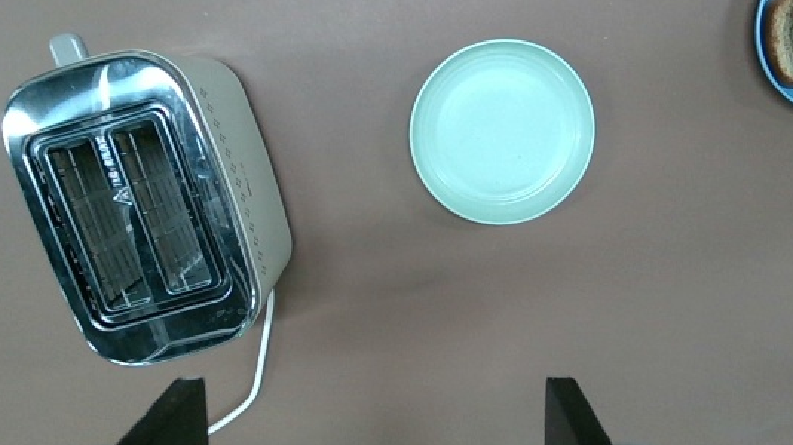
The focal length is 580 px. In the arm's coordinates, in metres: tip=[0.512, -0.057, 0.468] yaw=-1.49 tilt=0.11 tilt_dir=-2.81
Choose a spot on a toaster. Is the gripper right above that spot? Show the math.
Toaster: pixel (137, 152)
Where the gripper would land: (393, 147)
Gap right in the image ~ -0.201 m
Gap up in the image ~ 0.026 m
Image right, in the arm's axes = (cos(yaw), sin(yaw)) = (cos(-1.49), sin(-1.49)) = (0.081, -0.997)
Image up, in the arm's axes = (-sin(yaw), cos(yaw)) = (0.997, 0.081)
Move = gap right * image right + gap up * image up = -0.201 * (0.081, -0.997) + 0.026 * (0.997, 0.081) = (0.010, 0.203) m
Target = tip + move = (0.512, -0.057) + (0.010, 0.203) = (0.522, 0.146) m
Distance to move = sqrt(0.010**2 + 0.203**2) = 0.203 m
Lined up (within 0.02 m)? 0.203 >= 0.02, so no
